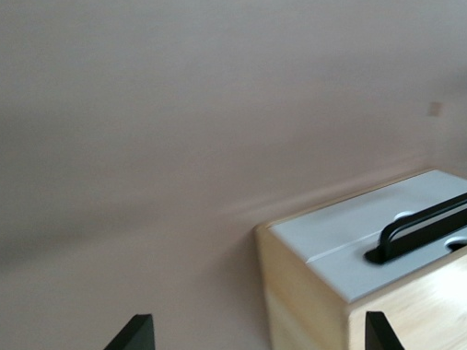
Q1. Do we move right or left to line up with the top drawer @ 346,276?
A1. right

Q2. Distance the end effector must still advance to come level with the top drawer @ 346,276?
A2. approx. 203 mm

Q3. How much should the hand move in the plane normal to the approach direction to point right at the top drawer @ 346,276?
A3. 75 mm right, 52 mm down

